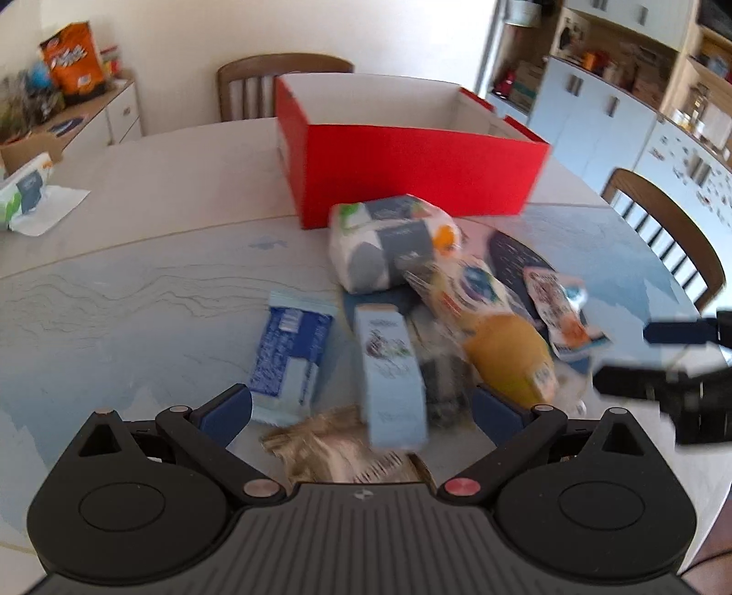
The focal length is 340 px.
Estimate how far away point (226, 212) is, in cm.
34.0
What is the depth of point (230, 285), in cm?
27.6
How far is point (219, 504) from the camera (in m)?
0.052
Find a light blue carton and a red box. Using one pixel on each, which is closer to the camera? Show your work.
Light blue carton: pixel (395, 410), depth ≈ 17.5 cm
Red box: pixel (357, 137), depth ≈ 26.6 cm
Comparison: 17.5 < 26.6
Closer: light blue carton
